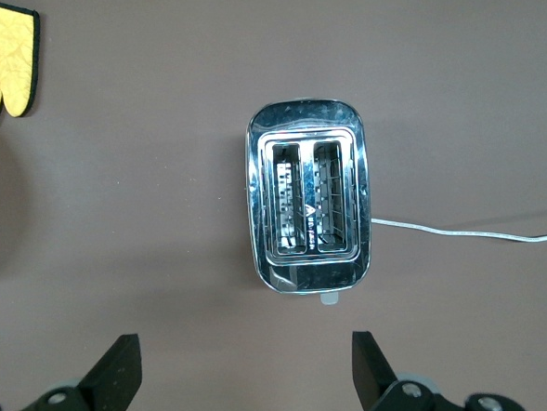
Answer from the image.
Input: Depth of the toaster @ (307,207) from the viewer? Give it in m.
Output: 0.453
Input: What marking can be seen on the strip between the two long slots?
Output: A light arrow-like or V-shaped mark
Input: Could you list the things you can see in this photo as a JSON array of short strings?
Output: ["toaster", "white cord", "yellow fabric item with dark trim", "black gripper fingers", "grey-brown surface"]
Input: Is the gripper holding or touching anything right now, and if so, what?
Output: No, nothing
